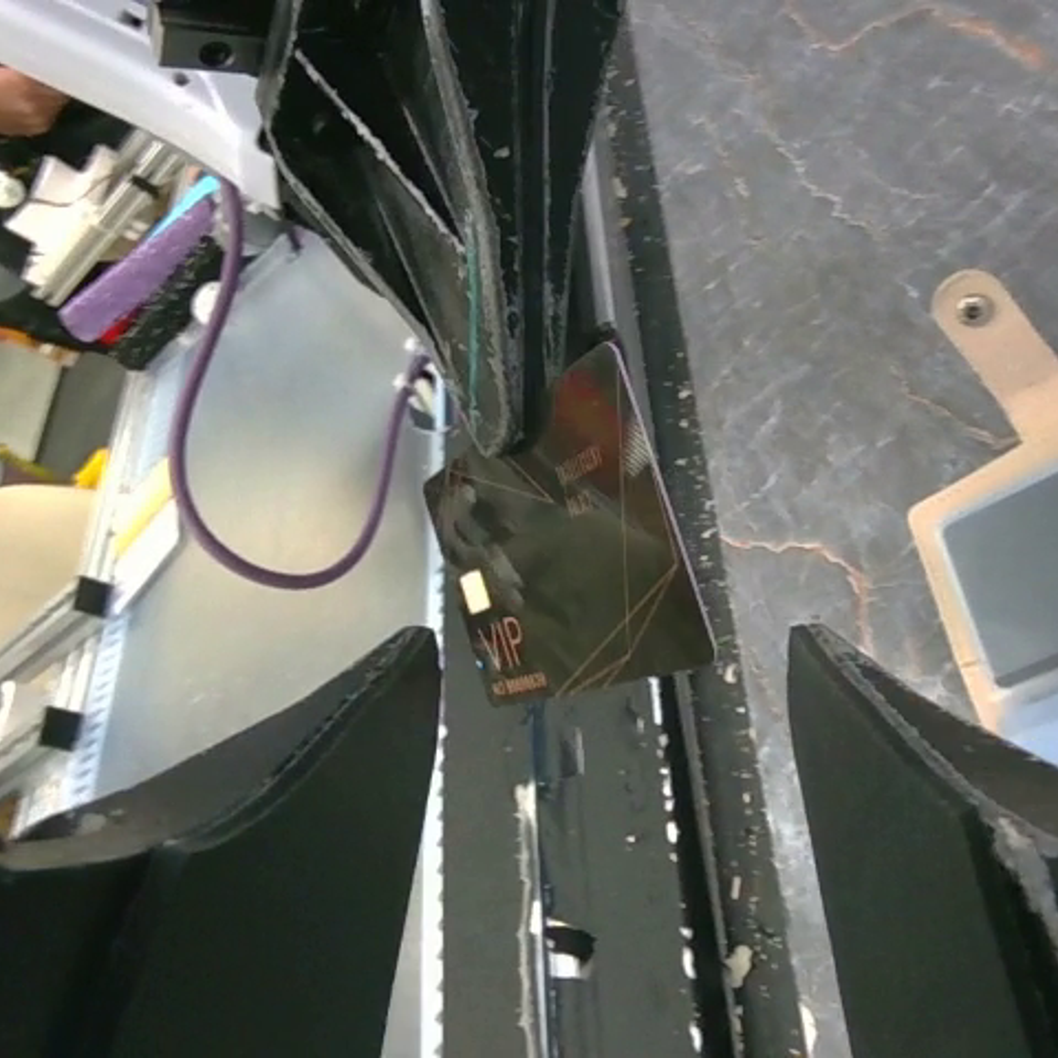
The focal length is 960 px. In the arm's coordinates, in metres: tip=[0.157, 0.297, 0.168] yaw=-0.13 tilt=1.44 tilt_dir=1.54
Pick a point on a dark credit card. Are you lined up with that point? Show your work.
Dark credit card: at (552, 516)
Spot straight below the gripper: (654, 663)
Gap right in the picture ≈ -0.015 m
Gap up in the picture ≈ 0.029 m
Picture right, in the arm's axes = (cos(yaw), sin(yaw)) = (cos(-0.13), sin(-0.13)) = (0.992, -0.130)
Picture up, in the arm's axes = (-sin(yaw), cos(yaw)) = (0.130, 0.992)
Move = gap right × picture right + gap up × picture up = -0.015 × (0.992, -0.130) + 0.029 × (0.130, 0.992) = (-0.011, 0.031) m
Goal = tip + move = (0.157, 0.297) + (-0.011, 0.031) = (0.146, 0.328) m
Length of the move = √((-0.011)² + 0.031²) = 0.033 m
Lined up (within 0.02 m)? 0.033 ≥ 0.02, so no
